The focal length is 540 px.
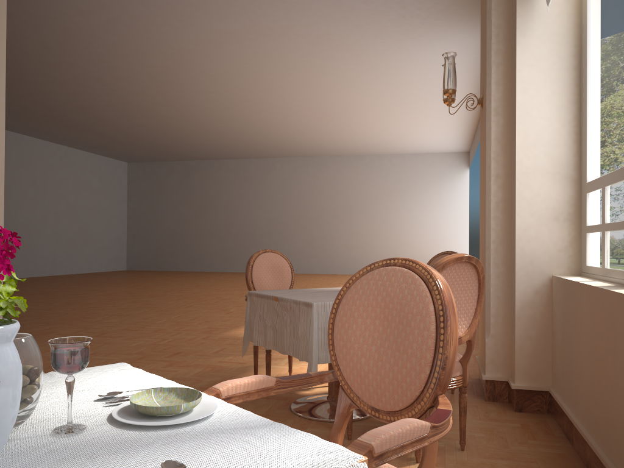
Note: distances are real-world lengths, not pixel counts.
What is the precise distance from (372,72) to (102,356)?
6832mm

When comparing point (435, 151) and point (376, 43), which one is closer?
point (376, 43)

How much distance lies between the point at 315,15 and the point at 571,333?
5.78 m

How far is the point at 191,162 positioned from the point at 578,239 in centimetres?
1767

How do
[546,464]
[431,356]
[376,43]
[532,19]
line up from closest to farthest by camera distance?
[431,356]
[546,464]
[532,19]
[376,43]

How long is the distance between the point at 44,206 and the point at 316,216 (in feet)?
27.6

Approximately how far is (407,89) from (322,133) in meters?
4.49

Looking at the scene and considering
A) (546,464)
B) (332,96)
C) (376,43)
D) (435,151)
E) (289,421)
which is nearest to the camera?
(546,464)

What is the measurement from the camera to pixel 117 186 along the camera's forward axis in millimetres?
19493

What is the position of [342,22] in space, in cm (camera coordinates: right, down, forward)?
(41, -297, 735)

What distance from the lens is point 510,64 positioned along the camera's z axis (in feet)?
11.0

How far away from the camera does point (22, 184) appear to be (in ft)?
49.4

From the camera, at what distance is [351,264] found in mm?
18123

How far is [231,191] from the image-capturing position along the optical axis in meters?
19.1

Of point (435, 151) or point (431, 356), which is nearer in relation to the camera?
point (431, 356)

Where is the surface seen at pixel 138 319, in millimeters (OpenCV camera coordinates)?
(-2214, 1009, 6900)

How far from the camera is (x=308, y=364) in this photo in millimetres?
2666

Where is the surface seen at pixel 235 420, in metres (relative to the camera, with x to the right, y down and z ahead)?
(-0.12, 0.29, 0.87)

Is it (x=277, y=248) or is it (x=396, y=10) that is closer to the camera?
(x=396, y=10)

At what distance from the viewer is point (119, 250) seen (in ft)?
64.4

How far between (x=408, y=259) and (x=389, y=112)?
11390 mm

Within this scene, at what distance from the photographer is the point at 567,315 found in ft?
8.94

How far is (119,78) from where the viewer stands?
9936 mm
